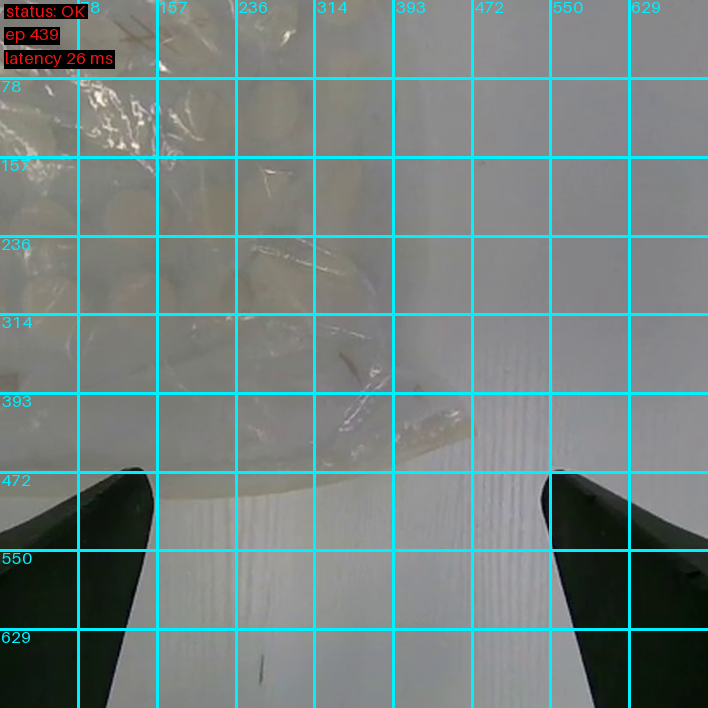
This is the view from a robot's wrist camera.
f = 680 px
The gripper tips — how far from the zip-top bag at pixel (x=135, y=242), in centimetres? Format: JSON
{"value_cm": 23.0}
